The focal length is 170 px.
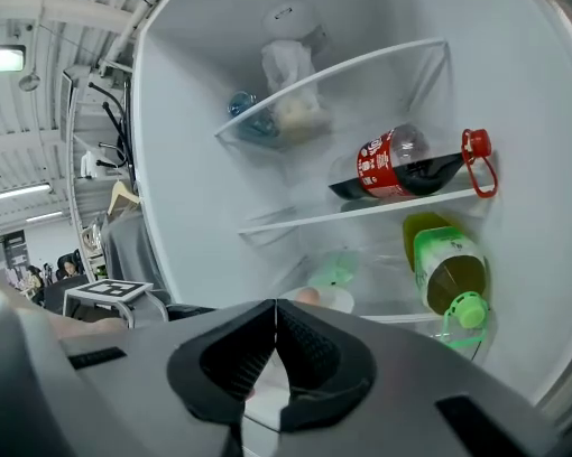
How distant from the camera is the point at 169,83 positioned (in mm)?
197

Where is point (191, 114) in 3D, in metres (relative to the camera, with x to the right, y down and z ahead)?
(-0.167, -0.203, 0.240)

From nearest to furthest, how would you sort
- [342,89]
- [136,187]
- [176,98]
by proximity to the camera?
1. [176,98]
2. [342,89]
3. [136,187]

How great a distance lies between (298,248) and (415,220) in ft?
1.098

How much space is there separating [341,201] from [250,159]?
0.924ft

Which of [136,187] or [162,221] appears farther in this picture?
[136,187]

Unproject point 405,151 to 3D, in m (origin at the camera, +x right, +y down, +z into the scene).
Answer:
(0.155, -0.097, 0.183)

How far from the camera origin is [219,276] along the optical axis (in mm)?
270

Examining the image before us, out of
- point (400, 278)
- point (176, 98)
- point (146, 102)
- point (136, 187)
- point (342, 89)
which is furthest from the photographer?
point (136, 187)

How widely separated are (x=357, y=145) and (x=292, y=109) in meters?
0.215

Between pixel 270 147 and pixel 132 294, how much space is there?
0.471 meters

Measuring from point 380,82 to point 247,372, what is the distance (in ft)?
2.008

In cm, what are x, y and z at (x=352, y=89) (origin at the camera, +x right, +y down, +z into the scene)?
(19.3, -38.9, 37.8)

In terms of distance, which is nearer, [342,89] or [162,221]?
[162,221]

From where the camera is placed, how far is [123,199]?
461 mm

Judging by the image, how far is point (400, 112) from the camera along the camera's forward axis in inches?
13.70

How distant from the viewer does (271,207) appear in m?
0.438

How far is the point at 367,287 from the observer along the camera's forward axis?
1.101 ft

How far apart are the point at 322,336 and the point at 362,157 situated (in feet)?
0.886

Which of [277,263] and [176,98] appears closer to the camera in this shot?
[176,98]

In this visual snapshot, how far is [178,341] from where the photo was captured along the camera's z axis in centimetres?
5.6

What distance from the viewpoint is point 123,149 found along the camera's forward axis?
1.439ft

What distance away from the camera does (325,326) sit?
75 millimetres
